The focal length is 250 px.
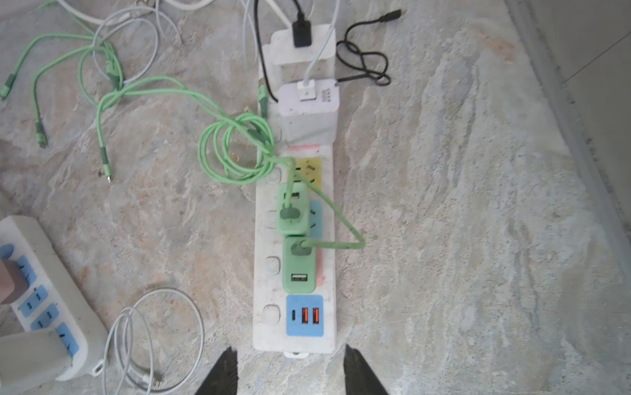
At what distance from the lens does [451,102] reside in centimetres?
31.0

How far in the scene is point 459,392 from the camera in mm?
239

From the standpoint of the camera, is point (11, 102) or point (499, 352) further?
point (11, 102)

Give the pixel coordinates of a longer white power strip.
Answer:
(262, 290)

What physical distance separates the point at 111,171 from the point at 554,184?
50.8 cm

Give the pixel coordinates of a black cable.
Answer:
(363,59)

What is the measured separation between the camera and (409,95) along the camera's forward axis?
1.028 feet

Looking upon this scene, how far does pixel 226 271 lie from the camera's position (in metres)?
0.267

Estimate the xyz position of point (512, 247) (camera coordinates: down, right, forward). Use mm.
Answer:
(48, 198, 271)

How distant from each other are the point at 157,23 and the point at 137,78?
81mm

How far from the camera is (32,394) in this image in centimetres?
24.3

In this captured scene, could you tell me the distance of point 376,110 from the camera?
310 mm

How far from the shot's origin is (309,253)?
192 mm

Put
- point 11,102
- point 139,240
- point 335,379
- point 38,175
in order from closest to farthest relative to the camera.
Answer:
point 335,379, point 139,240, point 38,175, point 11,102

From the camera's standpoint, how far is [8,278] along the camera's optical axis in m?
0.239

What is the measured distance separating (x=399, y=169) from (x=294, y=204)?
14.6 centimetres

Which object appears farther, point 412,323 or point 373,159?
point 373,159

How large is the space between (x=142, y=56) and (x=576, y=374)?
59.0 cm

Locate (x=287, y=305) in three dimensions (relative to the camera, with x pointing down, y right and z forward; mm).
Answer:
(96, -27, 228)
